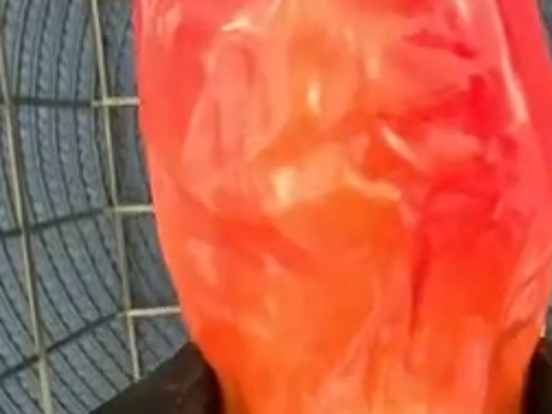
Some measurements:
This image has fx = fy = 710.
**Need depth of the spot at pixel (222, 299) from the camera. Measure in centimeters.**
9.2 centimetres.

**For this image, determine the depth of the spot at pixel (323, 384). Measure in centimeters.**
9.0 centimetres.

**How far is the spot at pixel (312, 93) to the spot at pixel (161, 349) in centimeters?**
13.5 centimetres.

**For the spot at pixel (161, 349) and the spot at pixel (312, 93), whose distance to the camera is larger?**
The spot at pixel (161, 349).

